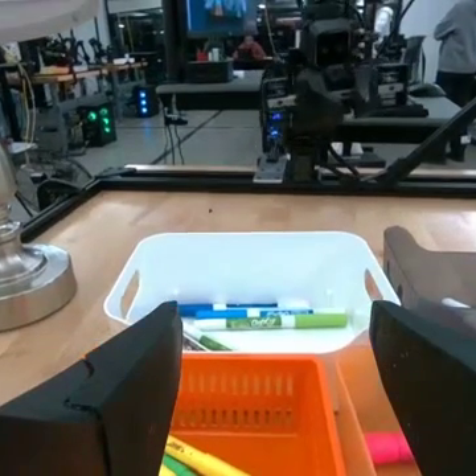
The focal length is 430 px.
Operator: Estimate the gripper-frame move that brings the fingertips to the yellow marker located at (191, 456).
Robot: 3.5 cm to the left; 14.3 cm down; 9.0 cm forward.
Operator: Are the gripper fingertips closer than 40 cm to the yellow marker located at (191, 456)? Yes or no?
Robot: Yes.
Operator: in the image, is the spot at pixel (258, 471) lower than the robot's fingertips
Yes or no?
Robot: Yes.
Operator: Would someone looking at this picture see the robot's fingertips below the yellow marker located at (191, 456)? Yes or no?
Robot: No.
